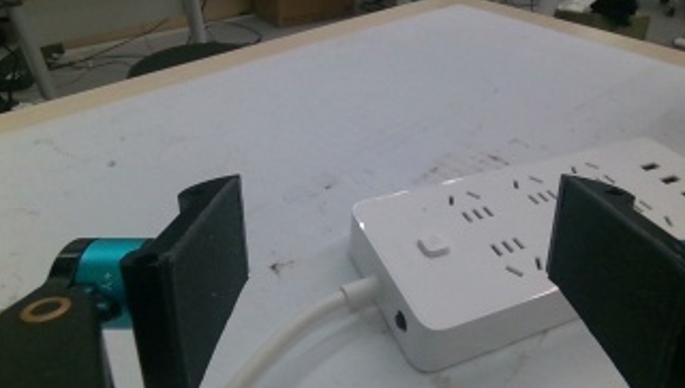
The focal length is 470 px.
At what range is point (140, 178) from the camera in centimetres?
30.6

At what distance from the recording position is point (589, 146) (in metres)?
0.347

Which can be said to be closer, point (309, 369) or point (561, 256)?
point (561, 256)

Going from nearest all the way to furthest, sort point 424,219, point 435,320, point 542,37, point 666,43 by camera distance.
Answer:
1. point 435,320
2. point 424,219
3. point 542,37
4. point 666,43

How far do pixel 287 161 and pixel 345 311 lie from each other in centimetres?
13.5

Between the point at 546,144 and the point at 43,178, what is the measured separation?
353mm

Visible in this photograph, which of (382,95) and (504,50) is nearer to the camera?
(382,95)

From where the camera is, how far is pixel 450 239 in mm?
220

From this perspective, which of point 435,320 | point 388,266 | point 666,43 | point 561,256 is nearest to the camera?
point 561,256

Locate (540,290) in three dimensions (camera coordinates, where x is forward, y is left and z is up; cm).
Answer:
(19.6, -8.5, -4.1)

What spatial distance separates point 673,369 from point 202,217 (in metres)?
0.081

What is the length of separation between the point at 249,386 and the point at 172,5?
1855 mm

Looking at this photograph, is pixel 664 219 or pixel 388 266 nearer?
pixel 388 266

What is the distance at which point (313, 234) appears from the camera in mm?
265

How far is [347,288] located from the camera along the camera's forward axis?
210 mm

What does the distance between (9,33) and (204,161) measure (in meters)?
2.553

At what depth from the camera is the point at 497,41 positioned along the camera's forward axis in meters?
0.530

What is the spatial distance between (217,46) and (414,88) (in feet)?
2.638

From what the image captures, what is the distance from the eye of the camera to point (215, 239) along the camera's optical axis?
89mm

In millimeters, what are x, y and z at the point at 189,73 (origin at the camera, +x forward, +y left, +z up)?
(444, 144, 113)

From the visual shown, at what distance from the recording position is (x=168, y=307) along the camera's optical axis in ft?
0.232

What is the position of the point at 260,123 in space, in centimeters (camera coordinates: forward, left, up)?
(36.9, 6.4, 5.5)

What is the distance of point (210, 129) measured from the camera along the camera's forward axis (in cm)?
36.0
